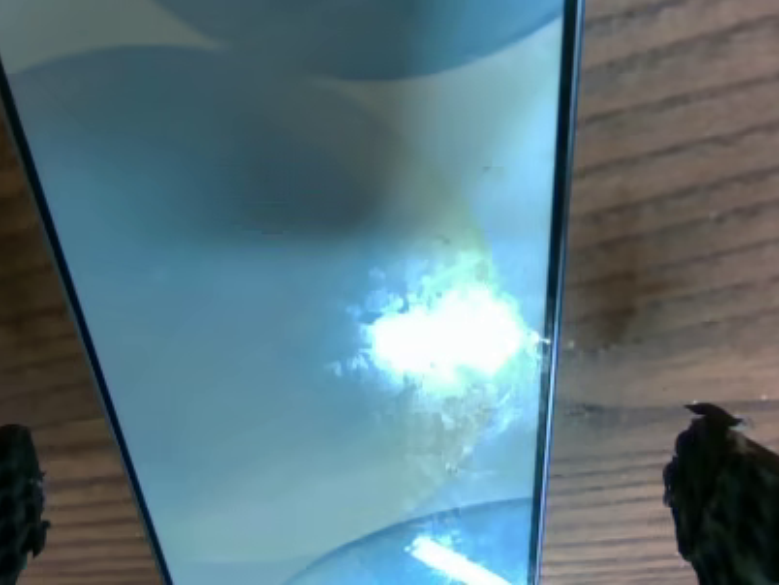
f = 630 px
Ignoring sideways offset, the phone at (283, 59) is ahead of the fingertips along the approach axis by 11 millimetres.
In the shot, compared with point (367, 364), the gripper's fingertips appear lower.
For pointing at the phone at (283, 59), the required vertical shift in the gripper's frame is up.
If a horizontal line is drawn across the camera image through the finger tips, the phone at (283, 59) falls above it.
